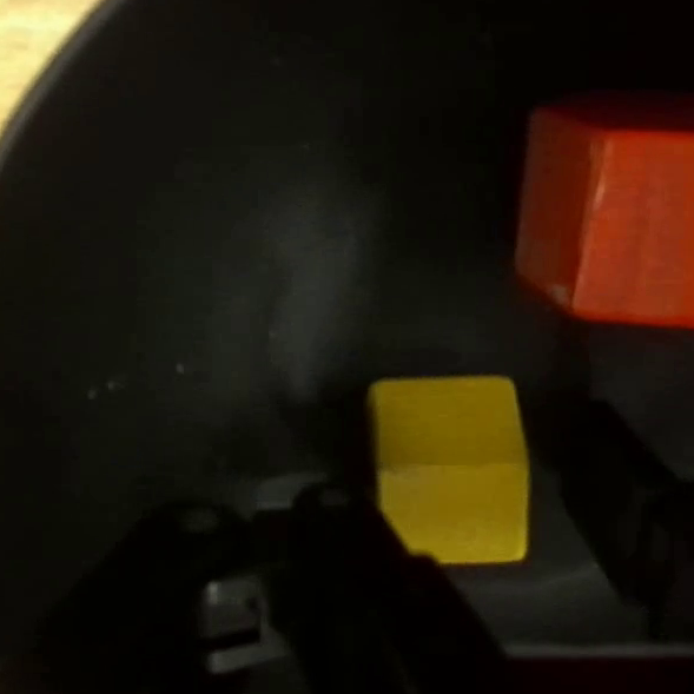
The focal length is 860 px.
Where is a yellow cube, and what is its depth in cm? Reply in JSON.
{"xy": [450, 469], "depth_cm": 14.0}
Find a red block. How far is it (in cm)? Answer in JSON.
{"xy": [661, 222], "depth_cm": 12.0}
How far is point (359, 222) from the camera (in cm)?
15.7
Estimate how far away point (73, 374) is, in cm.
12.8
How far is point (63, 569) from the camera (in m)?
0.131
